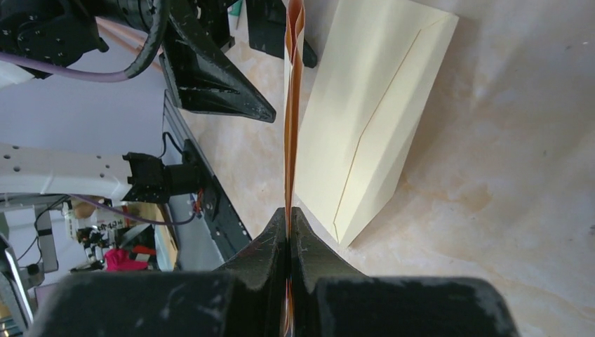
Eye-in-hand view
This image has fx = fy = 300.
Question: camera distance: point column 211, row 128 less than point column 574, row 153? Yes or no?
Answer: No

Question: Compare point column 392, row 201 with point column 37, row 222: which one is closer to the camera?
Answer: Point column 392, row 201

Question: Please report the distance between the lens and point column 440, row 43. (Unit: cm)
Answer: Around 20.4 centimeters

Question: Which is nearer to the camera, would you say: point column 21, row 185 or point column 542, row 166?
Answer: Point column 542, row 166

